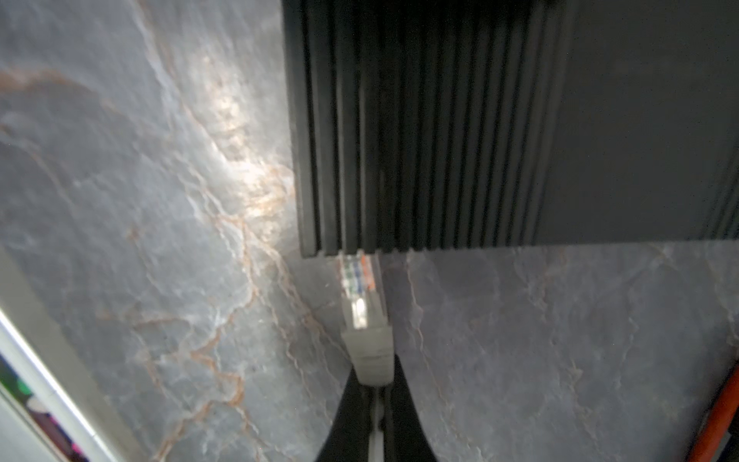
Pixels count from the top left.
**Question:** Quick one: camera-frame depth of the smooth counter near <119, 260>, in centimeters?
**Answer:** about 7.7 centimeters

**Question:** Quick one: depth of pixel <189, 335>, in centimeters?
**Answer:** about 8.6 centimeters

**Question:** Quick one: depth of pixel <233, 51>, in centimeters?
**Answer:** about 6.4 centimeters

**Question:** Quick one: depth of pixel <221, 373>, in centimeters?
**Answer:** about 9.1 centimeters

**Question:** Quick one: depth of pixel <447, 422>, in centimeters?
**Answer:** about 10.8 centimeters

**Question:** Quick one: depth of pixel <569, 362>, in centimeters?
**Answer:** about 10.5 centimeters

